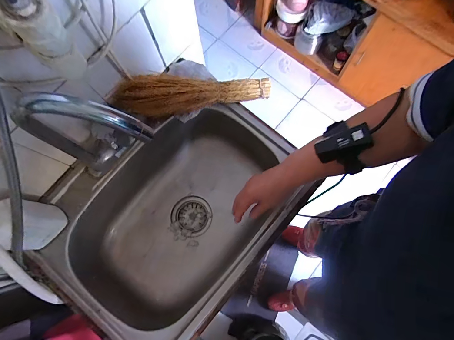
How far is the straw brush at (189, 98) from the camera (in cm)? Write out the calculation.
Opposite edges: (109, 100), (270, 87)
Physical size across the line of sight ≈ 33.3 cm
Size in the image = √((270 - 109)² + (100 - 87)²) = 162 px
Focal length ≈ 250 px
Depth = focal length · physical size / size in the image = 250 · 33.3 / 162 = 51.4 cm
